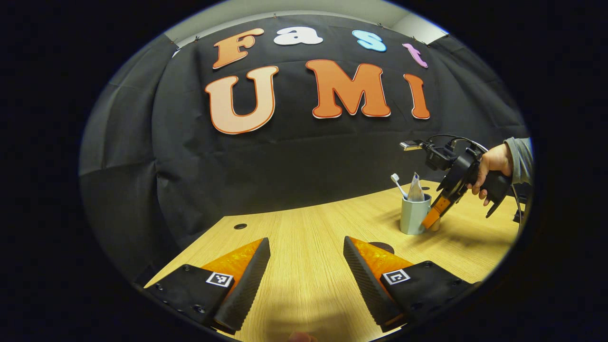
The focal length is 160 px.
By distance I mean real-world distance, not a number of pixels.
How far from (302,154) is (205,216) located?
0.524 meters

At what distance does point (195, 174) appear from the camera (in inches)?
19.88

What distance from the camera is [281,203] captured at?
0.616 meters

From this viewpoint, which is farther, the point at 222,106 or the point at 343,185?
the point at 343,185

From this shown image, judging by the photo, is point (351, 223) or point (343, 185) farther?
point (343, 185)

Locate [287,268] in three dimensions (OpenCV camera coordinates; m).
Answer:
(-0.039, 0.249, 0.291)

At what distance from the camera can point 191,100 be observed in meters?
0.434

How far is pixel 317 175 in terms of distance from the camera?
0.605 m

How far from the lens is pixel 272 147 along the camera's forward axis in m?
0.546

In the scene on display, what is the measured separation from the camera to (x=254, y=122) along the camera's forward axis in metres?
0.495

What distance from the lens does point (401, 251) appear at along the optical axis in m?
0.273

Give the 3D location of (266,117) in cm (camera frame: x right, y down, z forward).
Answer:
(-13.7, -23.4, 49.6)

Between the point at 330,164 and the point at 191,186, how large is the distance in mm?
587

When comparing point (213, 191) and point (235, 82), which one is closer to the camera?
point (235, 82)

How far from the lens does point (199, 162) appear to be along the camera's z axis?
50.9 cm

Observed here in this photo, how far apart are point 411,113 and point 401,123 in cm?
10.5

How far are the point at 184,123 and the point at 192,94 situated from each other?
6.01 inches
